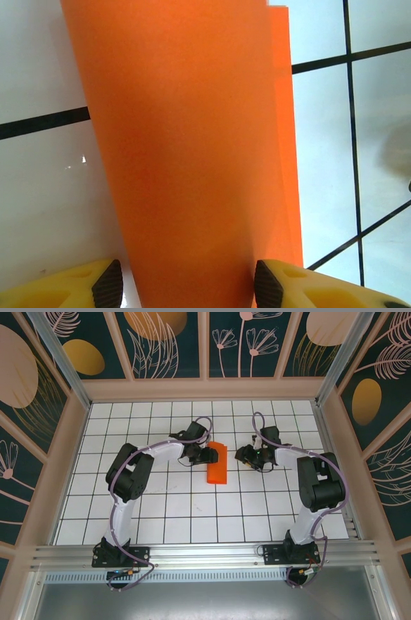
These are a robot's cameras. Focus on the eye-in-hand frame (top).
To get the tool pointing straight at the paper at (185, 141), which way do I go and by how much? Use a full sentence. To center the paper at (185, 141) on the tool axis, the gripper moves 0.0 in left and 1.7 in up.
The paper at (185, 141) — how far ahead of the fingertips along the approach axis? Use a full sentence. For the fingertips to be even with the paper at (185, 141), the arm must advance 0.3 in.
